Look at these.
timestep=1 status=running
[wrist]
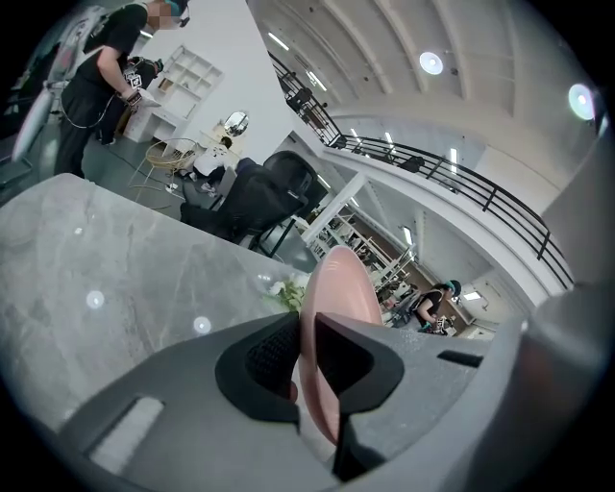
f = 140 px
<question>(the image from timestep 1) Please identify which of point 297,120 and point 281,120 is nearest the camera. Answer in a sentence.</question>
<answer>Depth-wise, of point 297,120 and point 281,120, the nearer is point 281,120.</answer>
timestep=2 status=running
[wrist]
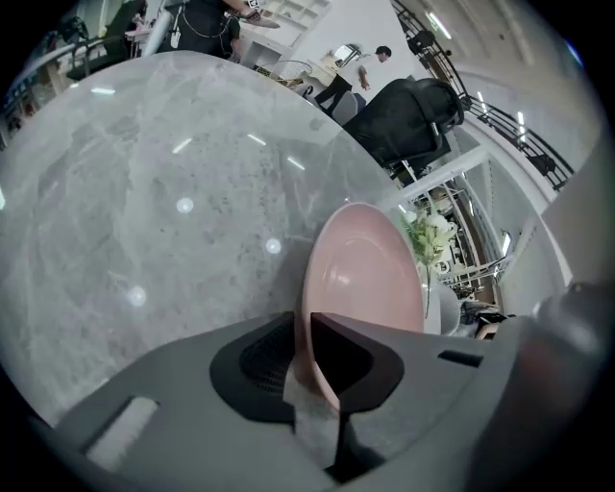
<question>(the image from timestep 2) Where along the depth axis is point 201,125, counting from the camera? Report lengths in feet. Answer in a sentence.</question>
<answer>From where the picture was taken, point 201,125 is about 0.4 ft away.</answer>
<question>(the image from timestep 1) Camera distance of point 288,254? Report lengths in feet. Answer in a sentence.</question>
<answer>The distance from the camera to point 288,254 is 9.1 ft.</answer>
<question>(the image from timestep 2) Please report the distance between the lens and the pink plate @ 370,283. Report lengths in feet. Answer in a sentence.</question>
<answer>From the lens, the pink plate @ 370,283 is about 0.6 ft away.</answer>
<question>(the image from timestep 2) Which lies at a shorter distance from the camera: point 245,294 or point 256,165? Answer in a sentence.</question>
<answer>Weighing point 245,294 against point 256,165 for camera distance, the nearer is point 245,294.</answer>
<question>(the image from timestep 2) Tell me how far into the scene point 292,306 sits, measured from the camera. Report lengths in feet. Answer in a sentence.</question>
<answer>In camera coordinates, point 292,306 has a depth of 0.4 ft.</answer>
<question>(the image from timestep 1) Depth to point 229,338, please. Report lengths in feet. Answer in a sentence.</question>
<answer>Point 229,338 sits 0.2 ft from the camera.</answer>
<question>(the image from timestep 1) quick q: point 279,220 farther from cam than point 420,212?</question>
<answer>no</answer>
